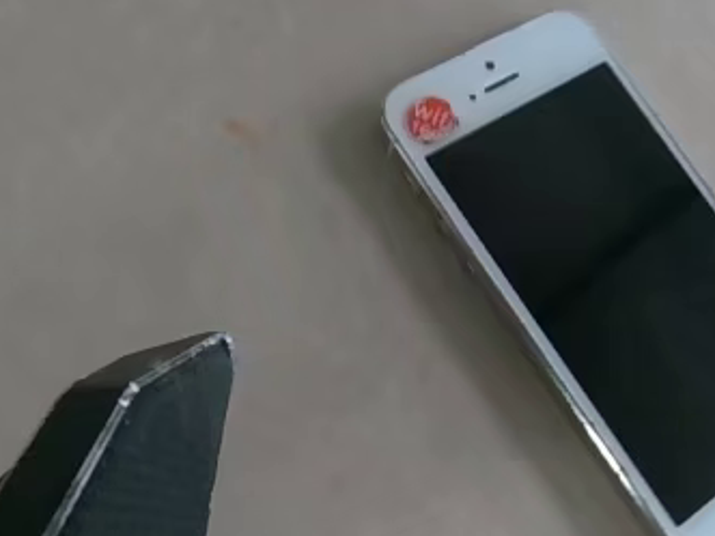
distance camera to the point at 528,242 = 17.4 cm.
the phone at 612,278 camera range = 17.3 cm.
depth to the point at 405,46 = 18.9 cm.
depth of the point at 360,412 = 16.2 cm.
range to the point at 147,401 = 7.9 cm.
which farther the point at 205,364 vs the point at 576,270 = The point at 576,270.
